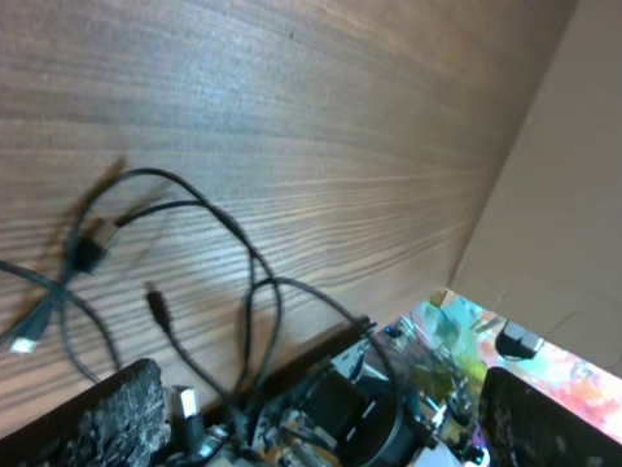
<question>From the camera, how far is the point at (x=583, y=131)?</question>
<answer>Around 724 millimeters.</answer>
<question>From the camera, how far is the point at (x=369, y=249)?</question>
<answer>Around 514 millimeters.</answer>
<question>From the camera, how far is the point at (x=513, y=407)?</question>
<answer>Around 78 millimeters.</answer>
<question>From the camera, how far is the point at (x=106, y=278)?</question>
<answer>Around 249 millimeters.</answer>
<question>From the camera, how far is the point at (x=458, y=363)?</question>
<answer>Around 2525 millimeters.</answer>
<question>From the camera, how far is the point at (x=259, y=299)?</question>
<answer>Around 381 millimeters.</answer>
